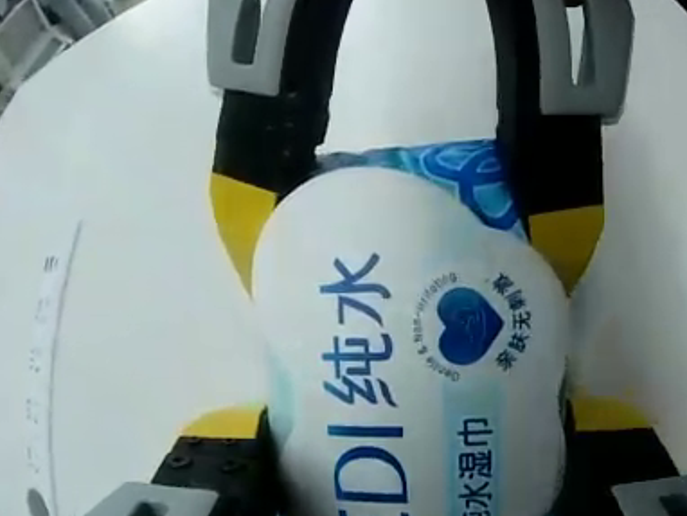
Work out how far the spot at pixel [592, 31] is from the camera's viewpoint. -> 2.3 in
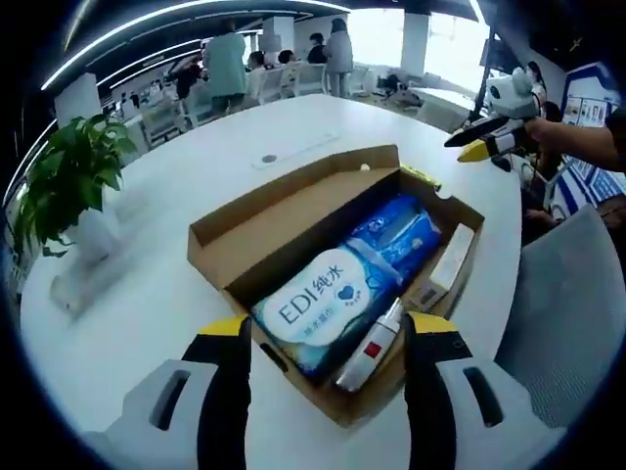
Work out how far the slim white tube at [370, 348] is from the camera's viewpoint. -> 7.0 in
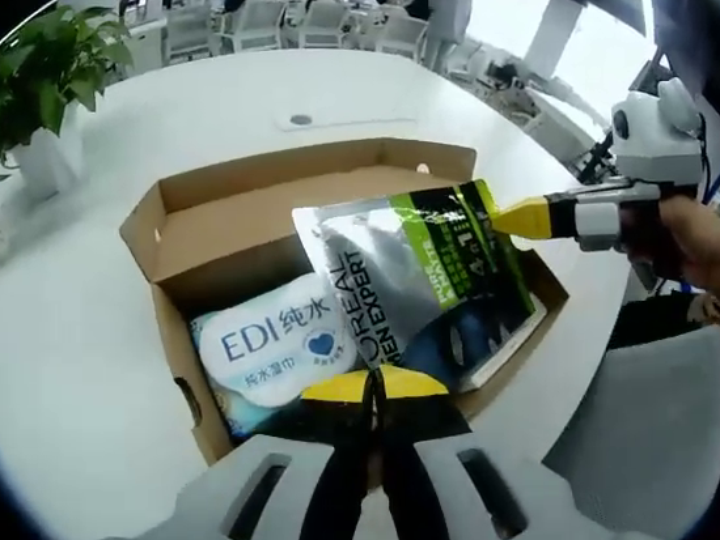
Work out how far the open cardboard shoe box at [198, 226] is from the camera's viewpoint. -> 8.1 in
